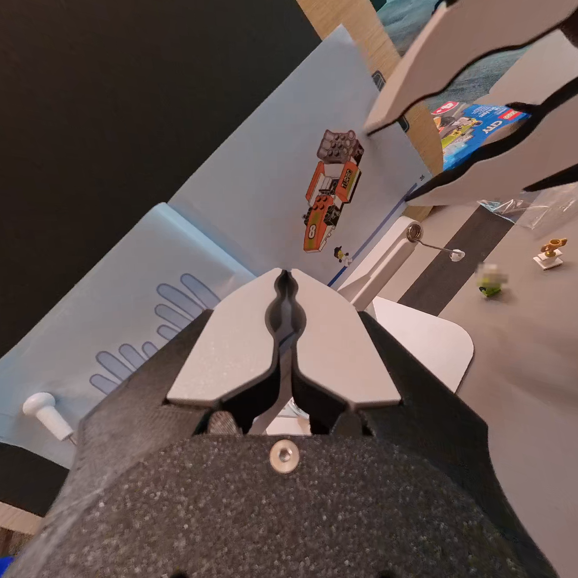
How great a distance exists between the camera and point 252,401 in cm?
6.9

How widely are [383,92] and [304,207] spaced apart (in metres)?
0.070

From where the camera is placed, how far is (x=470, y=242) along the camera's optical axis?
12.15 inches

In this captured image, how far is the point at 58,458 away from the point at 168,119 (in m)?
0.175

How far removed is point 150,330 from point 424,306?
0.292 meters

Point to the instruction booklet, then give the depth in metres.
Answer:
(256, 200), 0.130 metres

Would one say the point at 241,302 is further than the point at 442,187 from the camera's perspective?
No

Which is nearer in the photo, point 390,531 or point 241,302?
point 390,531

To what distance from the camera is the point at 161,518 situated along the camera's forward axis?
41mm

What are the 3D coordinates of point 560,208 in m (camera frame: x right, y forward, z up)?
(0.310, 0.277, 0.092)

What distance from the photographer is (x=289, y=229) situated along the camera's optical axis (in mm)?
137

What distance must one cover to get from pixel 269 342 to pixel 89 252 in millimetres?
97

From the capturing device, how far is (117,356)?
0.117 m

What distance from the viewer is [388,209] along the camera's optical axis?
15.4 cm

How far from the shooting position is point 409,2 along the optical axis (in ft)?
9.868

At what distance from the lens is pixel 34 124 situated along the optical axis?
0.101 meters

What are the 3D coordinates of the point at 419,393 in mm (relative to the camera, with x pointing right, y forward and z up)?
(35, 66, -28)

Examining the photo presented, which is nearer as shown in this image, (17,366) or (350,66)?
(17,366)
